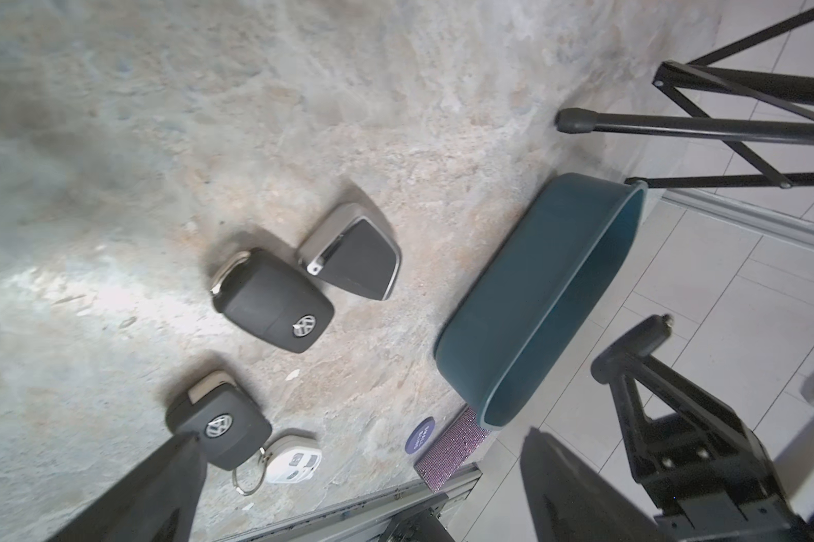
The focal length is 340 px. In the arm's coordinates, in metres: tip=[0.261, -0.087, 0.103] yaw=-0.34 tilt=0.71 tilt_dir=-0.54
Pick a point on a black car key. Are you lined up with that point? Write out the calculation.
Black car key: at (263, 294)
Spot straight below the gripper: (246, 294)
Offset right in the picture ≈ 0.007 m
Offset up in the picture ≈ -0.004 m
Picture right, in the arm's axes = (cos(yaw), sin(yaw)) = (cos(-0.34), sin(-0.34)) = (0.943, -0.333)
Picture up, in the arm's axes = (-sin(yaw), cos(yaw)) = (0.333, 0.943)
Move = offset right × picture right + offset up × picture up = 0.007 × (0.943, -0.333) + (-0.004) × (0.333, 0.943) = (0.005, -0.006) m
New position = tip + move = (0.261, -0.087) + (0.005, -0.006) = (0.266, -0.093) m
Distance to move = √(0.005² + (-0.006)²) = 0.008 m
Lined up (within 0.02 m)? 0.008 < 0.02, so yes
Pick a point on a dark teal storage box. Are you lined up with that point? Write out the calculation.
Dark teal storage box: at (527, 305)
Spot straight below the gripper: (246, 294)
Offset right in the picture ≈ 0.200 m
Offset up in the picture ≈ -0.097 m
Picture right, in the arm's axes = (cos(yaw), sin(yaw)) = (cos(-0.34), sin(-0.34)) = (0.943, -0.333)
Picture up, in the arm's axes = (-sin(yaw), cos(yaw)) = (0.333, 0.943)
Move = offset right × picture right + offset up × picture up = 0.200 × (0.943, -0.333) + (-0.097) × (0.333, 0.943) = (0.156, -0.158) m
New position = tip + move = (0.261, -0.087) + (0.156, -0.158) = (0.417, -0.245) m
Distance to move = √(0.156² + (-0.158)²) = 0.222 m
Lined up (within 0.02 m)? 0.222 ≥ 0.02, so no
